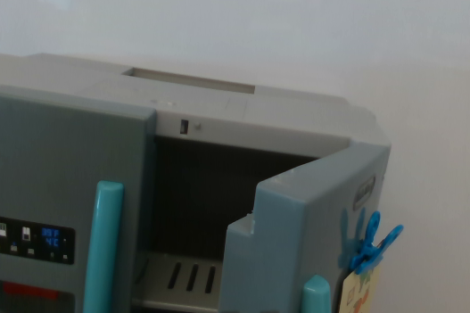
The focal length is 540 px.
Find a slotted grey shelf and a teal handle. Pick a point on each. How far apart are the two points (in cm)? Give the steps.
Slotted grey shelf: pixel (182, 280), depth ≈ 51.1 cm
Teal handle: pixel (102, 272), depth ≈ 37.6 cm
Offset in the image plane ≈ 5.1 cm
Depth offset = 51.1 − 37.6 = 13.5 cm
Distance = √(offset in the image plane² + depth offset²) = √(5.1² + 13.5²) = 14.4 cm
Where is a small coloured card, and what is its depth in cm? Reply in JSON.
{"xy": [356, 308], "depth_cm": 39.9}
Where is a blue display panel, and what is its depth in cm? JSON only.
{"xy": [17, 238], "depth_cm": 39.2}
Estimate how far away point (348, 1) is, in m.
0.56
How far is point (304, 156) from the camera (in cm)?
39.6
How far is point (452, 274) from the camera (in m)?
0.63
